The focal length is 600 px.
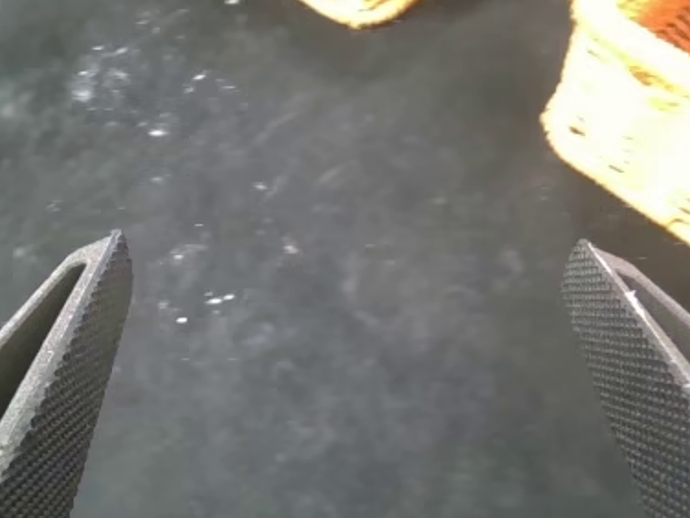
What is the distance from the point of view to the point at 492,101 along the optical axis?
0.272m

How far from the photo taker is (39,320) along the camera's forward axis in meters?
0.096

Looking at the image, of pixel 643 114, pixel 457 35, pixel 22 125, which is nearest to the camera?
pixel 643 114

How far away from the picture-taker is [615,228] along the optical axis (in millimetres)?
237

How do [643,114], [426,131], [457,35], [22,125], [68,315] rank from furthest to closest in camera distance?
[22,125] → [457,35] → [426,131] → [643,114] → [68,315]

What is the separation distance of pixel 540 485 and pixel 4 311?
9.26 inches

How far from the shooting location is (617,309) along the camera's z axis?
0.110 m

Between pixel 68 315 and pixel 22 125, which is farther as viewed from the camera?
pixel 22 125

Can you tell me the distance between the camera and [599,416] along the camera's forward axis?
8.14 inches

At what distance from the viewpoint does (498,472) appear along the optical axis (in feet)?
0.665

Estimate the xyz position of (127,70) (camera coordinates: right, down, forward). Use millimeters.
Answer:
(-117, -101, 317)

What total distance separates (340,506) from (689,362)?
0.139 metres

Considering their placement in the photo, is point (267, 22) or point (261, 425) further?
point (267, 22)

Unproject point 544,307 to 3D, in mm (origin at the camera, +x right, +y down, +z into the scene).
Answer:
(74, 18, 227)

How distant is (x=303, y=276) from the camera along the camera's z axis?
0.247 meters

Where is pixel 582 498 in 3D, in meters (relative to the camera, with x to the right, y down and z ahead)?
(0.077, 0.078, 0.196)

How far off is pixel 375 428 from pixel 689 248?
0.134 m

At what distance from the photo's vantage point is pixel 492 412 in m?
0.212

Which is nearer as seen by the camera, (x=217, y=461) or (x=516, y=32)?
(x=217, y=461)

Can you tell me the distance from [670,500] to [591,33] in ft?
0.515

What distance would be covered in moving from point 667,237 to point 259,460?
0.174m

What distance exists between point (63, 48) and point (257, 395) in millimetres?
240

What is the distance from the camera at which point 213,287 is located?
250 millimetres
